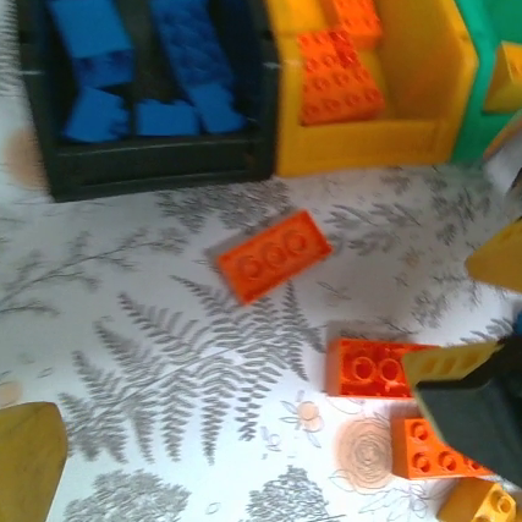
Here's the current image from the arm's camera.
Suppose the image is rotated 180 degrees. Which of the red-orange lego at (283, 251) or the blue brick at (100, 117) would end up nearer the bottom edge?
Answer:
the blue brick
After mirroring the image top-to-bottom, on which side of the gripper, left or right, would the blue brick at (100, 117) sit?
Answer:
left
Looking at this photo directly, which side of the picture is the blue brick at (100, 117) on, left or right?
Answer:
left
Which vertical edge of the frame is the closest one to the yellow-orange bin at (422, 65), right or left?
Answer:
right
